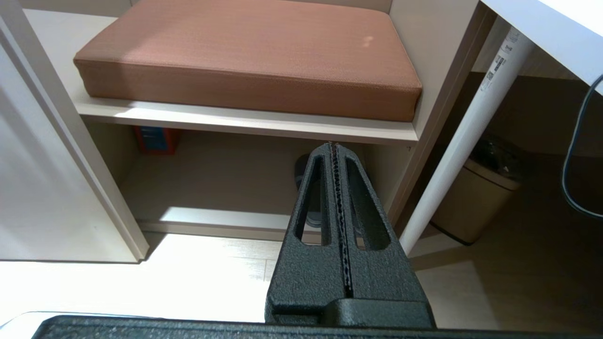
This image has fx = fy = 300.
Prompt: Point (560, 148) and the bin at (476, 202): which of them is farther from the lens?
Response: point (560, 148)

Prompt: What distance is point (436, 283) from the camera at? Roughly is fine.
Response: 0.86m

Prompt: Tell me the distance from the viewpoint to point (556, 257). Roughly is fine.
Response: 0.95m

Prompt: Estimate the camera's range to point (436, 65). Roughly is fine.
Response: 0.56m

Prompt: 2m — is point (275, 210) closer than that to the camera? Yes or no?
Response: yes

